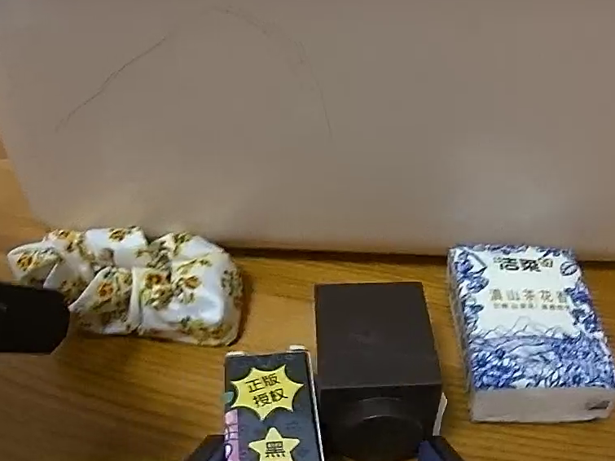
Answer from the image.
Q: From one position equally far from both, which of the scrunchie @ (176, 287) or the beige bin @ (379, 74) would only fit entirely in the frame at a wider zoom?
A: the beige bin
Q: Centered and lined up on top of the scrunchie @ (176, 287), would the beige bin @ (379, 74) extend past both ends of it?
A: yes
